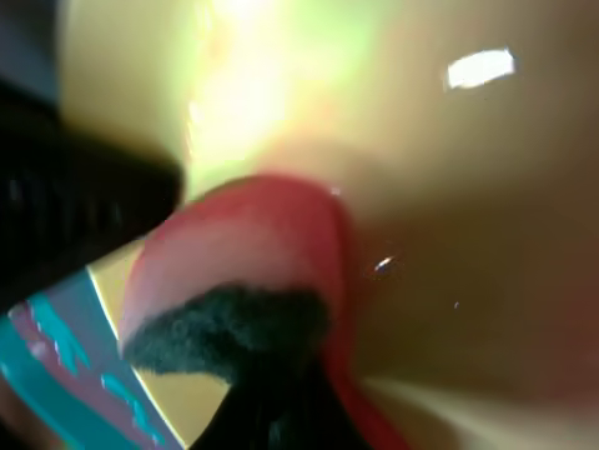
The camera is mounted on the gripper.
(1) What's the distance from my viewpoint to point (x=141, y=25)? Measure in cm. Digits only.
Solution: 8.1
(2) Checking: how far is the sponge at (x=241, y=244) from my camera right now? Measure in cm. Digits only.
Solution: 8.1
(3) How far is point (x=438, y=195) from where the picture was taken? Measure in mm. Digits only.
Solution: 70
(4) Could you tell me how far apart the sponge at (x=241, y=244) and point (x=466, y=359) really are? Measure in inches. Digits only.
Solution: 1.9
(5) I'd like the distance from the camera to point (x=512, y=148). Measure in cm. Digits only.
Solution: 6.3
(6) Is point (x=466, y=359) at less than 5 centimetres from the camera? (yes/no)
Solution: No
